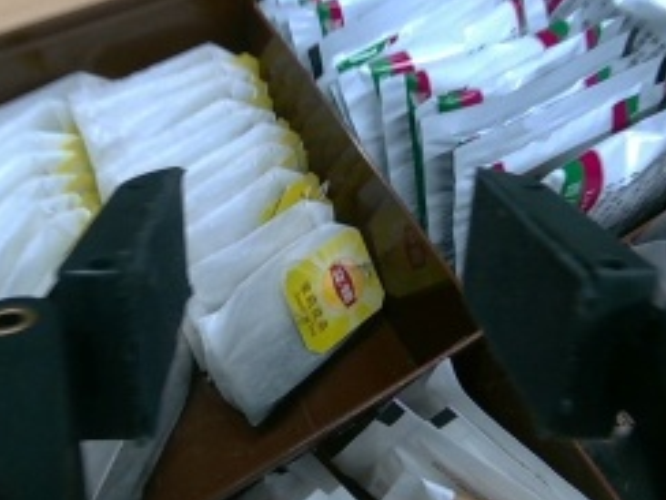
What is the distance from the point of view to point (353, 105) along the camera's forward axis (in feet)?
0.571

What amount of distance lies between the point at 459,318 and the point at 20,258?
0.112 meters

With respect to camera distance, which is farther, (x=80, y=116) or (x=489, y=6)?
(x=489, y=6)

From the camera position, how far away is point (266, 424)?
6.84 inches

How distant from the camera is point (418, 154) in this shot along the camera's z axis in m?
0.169

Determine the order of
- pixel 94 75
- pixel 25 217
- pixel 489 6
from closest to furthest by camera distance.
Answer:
1. pixel 25 217
2. pixel 94 75
3. pixel 489 6

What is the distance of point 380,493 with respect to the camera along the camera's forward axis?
0.159 metres

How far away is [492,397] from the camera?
0.149m

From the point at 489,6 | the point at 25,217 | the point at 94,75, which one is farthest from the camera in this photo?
the point at 489,6

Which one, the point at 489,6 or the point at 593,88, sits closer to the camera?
the point at 593,88

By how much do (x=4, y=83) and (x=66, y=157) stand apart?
2.6 centimetres

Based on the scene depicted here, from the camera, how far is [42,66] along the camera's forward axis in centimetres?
16.0

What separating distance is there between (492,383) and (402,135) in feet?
0.241

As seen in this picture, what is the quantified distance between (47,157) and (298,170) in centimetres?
7.4

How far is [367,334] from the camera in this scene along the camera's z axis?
0.189m

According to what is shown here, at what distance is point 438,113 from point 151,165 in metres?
0.080

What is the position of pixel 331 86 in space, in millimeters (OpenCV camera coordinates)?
(-1, -48, 174)

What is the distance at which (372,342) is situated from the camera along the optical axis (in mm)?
189

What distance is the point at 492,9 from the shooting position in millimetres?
192

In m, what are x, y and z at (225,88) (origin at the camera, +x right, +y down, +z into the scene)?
(-0.034, -0.050, 0.181)

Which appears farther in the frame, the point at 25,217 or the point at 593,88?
the point at 593,88

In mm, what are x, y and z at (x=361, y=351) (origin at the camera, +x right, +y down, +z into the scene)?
(8, 31, 187)
